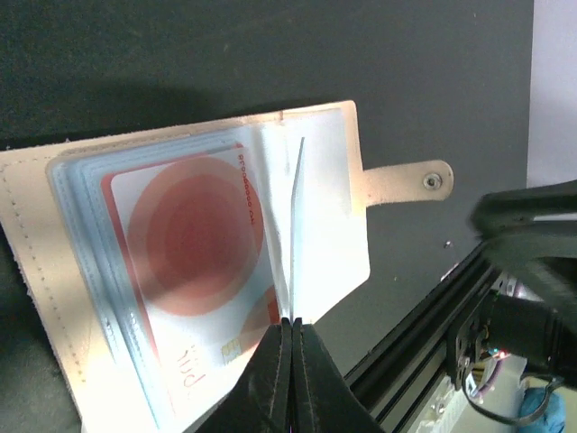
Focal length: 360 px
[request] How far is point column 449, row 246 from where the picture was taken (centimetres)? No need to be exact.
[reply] 32
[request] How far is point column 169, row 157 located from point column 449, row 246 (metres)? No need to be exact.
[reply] 0.28
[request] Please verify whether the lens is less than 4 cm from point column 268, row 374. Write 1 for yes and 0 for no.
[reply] 0
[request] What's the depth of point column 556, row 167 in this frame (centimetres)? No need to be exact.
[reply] 57
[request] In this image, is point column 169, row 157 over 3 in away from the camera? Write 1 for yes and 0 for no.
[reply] 1
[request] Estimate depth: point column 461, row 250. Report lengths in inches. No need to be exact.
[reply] 14
